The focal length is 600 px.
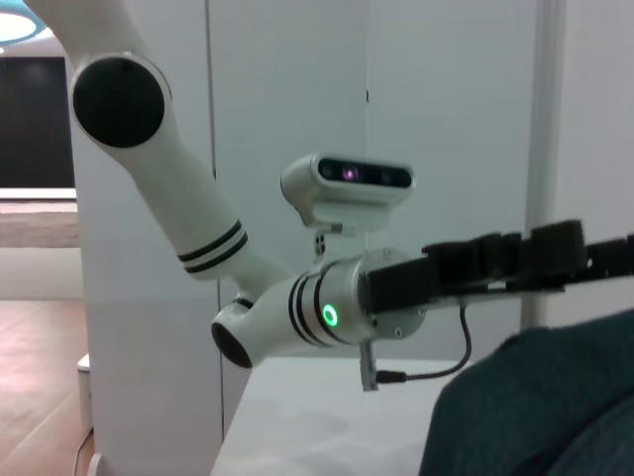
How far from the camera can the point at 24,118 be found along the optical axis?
12.786ft

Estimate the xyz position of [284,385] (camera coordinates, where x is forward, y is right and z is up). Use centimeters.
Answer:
(68.6, -4.4, -16.6)

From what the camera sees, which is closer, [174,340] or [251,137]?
[251,137]

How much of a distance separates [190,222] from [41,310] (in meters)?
2.929

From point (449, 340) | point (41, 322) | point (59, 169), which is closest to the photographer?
point (449, 340)

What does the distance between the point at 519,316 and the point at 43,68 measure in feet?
11.662

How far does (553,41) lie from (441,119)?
0.839 feet

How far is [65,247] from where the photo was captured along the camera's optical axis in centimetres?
394.9

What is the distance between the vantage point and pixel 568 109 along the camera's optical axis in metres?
1.133

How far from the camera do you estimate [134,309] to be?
1.479 meters

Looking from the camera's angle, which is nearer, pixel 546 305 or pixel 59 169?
pixel 546 305

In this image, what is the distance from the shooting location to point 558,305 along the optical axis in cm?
118.6

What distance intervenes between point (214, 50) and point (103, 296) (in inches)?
26.38

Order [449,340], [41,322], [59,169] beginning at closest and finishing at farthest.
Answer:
[449,340], [41,322], [59,169]

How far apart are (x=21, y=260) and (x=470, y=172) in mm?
3290

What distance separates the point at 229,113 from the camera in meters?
1.247

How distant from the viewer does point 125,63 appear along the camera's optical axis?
46.0 cm

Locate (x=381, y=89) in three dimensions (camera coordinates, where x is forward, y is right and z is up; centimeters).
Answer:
(121.3, 11.7, 30.4)

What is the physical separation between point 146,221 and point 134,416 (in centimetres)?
51.1

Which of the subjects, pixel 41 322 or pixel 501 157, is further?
pixel 41 322

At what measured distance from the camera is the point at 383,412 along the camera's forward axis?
24.78 inches

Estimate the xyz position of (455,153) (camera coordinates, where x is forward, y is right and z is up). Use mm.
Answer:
(1229, 269, 178)

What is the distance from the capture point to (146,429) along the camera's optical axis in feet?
5.073
